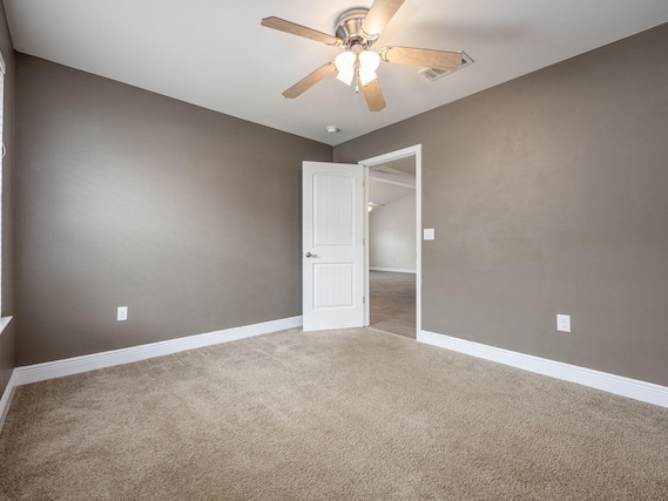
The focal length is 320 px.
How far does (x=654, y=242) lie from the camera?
83.0 inches

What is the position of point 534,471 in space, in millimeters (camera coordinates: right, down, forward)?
(906, 999, 1467)

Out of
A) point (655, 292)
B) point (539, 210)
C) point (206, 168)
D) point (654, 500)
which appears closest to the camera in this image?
point (654, 500)

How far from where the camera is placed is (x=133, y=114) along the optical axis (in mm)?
2728

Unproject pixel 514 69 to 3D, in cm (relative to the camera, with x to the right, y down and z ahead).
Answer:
(141, -142, 254)

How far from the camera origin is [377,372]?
2556 mm

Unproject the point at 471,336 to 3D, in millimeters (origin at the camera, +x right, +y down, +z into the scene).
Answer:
(1271, 797, 2996)

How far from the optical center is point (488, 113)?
2.86 m

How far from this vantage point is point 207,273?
318 centimetres

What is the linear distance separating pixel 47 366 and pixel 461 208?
145 inches

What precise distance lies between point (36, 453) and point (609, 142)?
3.86m

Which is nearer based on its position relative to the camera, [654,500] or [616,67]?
[654,500]

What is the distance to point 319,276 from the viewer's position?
3780 millimetres

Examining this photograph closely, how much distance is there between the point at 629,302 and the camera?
2.20 metres

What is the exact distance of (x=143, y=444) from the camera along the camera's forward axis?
1.61 meters

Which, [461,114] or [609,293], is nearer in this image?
[609,293]

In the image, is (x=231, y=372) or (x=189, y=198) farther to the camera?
(x=189, y=198)

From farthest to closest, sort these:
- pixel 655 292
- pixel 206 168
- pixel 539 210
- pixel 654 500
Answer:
pixel 206 168 → pixel 539 210 → pixel 655 292 → pixel 654 500

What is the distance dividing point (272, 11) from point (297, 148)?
2112mm

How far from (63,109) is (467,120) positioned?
3.39 metres

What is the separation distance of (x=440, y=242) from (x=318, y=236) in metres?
1.38

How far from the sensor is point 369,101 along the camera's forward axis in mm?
2186

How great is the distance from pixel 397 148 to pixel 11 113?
3.27 metres
